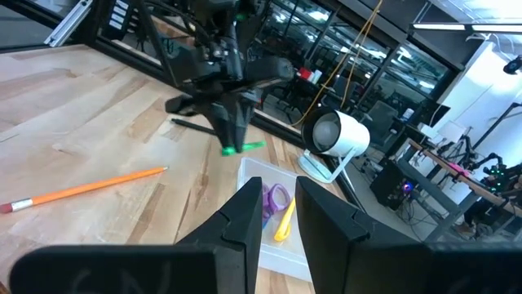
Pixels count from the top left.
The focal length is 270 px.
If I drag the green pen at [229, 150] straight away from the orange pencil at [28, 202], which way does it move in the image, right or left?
Right.
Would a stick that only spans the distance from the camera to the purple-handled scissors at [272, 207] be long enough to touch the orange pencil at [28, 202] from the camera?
Yes.
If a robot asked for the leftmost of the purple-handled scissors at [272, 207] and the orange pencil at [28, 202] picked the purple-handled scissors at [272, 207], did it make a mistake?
Yes.
